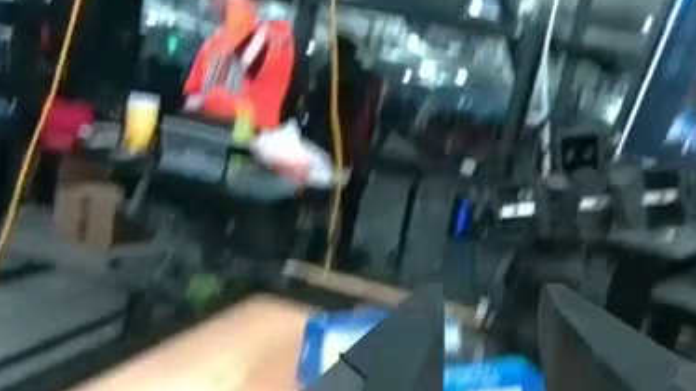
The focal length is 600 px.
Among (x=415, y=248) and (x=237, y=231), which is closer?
(x=237, y=231)

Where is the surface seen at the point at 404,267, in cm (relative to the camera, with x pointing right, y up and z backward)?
(36.8, -45.5, -380.9)

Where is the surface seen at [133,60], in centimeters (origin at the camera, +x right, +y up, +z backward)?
(-121.9, 77.6, -369.2)

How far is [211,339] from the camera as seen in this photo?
2.228ft

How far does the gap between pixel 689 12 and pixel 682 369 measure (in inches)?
41.44

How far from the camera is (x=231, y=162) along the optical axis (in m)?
2.23

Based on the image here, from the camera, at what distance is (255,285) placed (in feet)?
2.78

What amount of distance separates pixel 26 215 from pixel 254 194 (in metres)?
2.50

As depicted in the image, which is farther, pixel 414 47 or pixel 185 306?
pixel 414 47

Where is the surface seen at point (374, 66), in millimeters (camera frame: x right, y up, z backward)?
(171, 769, -3625)

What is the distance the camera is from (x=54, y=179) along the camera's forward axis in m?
3.88

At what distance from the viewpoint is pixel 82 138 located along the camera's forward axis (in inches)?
95.04

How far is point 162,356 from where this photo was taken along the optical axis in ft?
2.04

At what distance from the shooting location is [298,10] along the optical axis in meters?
3.19

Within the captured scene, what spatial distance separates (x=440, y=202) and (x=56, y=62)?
7.153 feet

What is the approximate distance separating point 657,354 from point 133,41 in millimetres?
3934

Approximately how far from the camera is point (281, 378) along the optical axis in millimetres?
615

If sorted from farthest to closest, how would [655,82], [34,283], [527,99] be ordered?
[34,283], [527,99], [655,82]

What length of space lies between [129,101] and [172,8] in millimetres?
1374

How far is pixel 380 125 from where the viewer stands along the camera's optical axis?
369.2cm

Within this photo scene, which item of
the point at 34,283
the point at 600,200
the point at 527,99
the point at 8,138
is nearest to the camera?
the point at 600,200

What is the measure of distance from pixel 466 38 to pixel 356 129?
850 millimetres

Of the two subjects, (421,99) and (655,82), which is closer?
(655,82)
